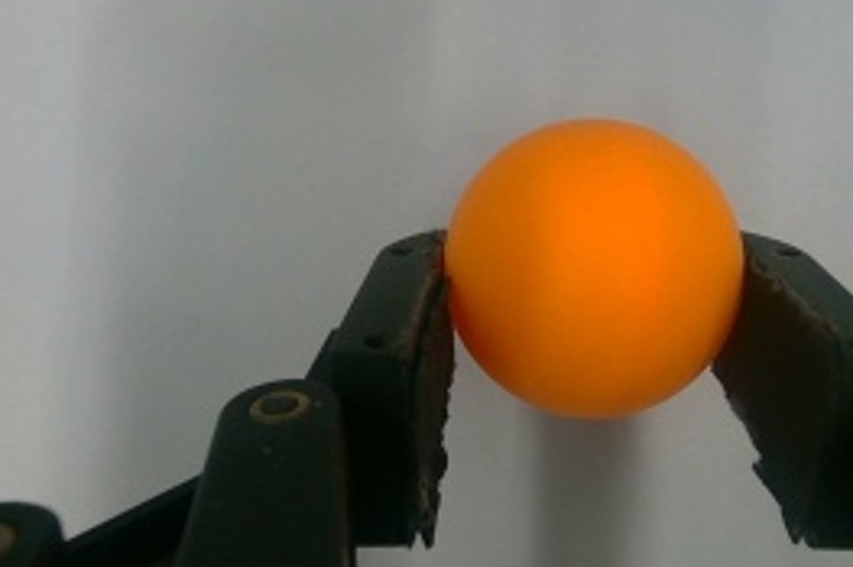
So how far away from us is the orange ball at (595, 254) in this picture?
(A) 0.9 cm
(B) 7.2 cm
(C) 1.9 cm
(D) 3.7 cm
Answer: B
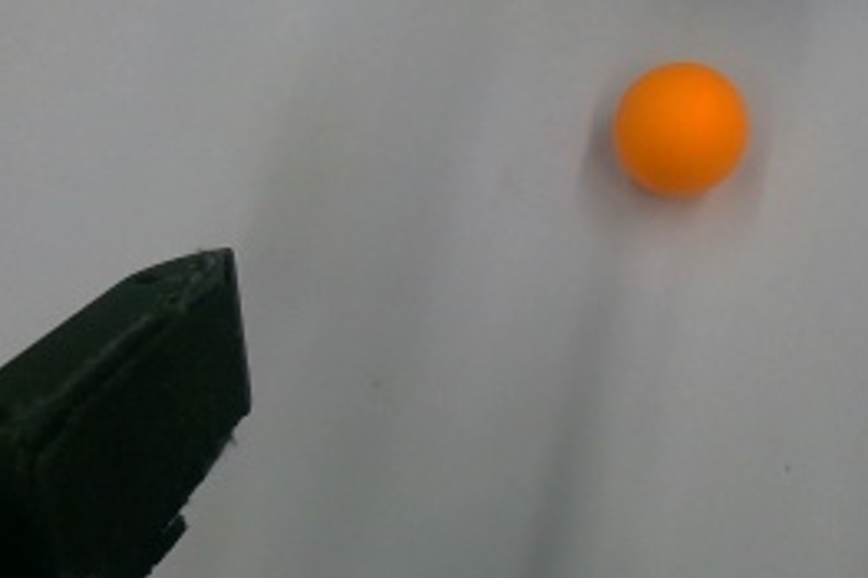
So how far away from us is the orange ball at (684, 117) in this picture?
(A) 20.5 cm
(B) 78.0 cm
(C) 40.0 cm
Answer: A
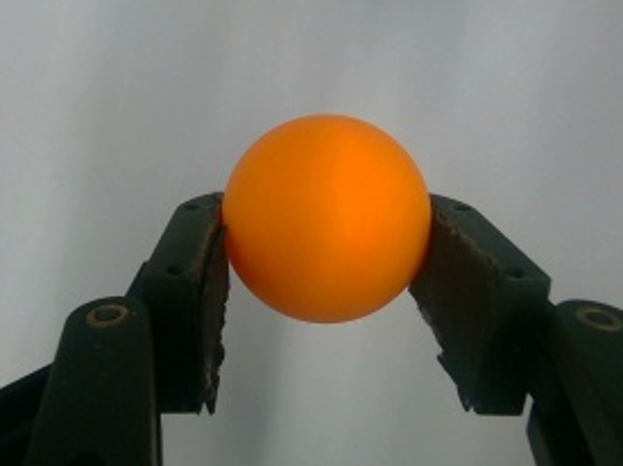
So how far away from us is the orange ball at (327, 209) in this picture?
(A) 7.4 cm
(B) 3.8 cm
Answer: A
